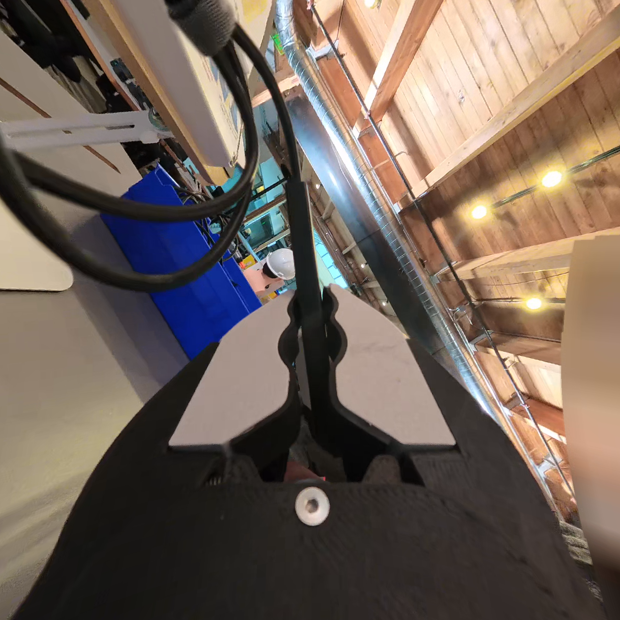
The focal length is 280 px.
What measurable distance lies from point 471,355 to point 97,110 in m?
5.477

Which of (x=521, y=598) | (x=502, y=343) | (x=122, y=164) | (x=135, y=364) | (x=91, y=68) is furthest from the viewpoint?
(x=502, y=343)

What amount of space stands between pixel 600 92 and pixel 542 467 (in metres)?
4.844

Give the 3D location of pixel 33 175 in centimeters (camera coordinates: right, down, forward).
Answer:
(-5.5, -2.7, 5.7)

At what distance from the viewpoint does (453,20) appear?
8.081 ft

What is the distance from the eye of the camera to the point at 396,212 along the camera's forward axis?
4150 mm

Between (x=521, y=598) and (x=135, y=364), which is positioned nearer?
(x=521, y=598)

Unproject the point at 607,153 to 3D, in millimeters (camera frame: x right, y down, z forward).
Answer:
(2105, -1102, 1937)

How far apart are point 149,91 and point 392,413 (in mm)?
205

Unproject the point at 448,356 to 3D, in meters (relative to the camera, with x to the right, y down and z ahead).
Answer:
(2.280, 0.771, 4.494)

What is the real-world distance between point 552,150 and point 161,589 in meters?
3.384

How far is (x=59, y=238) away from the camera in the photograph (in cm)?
6.0

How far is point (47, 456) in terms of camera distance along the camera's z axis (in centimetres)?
15.1

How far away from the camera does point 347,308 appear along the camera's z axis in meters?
0.110

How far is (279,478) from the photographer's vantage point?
200mm

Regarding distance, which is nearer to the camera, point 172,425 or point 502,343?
point 172,425

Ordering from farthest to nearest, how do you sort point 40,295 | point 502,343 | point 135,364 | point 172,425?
point 502,343
point 135,364
point 40,295
point 172,425

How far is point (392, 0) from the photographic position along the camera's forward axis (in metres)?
2.892

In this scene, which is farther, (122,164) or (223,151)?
(122,164)

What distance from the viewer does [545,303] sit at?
3007mm

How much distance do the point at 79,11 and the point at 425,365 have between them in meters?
3.331

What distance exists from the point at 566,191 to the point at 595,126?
0.529m

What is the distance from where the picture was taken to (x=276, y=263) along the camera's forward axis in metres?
1.831
